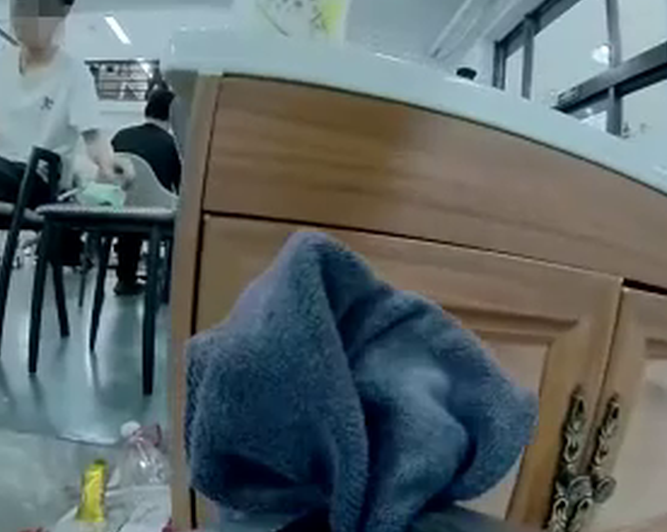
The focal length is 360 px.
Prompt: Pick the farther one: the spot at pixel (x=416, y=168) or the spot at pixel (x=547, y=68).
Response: The spot at pixel (x=547, y=68).

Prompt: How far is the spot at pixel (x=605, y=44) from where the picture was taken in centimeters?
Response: Roughly 314.6 centimeters.

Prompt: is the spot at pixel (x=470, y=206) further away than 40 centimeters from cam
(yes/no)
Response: No.

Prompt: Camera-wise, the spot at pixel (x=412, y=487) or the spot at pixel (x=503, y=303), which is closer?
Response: The spot at pixel (x=412, y=487).

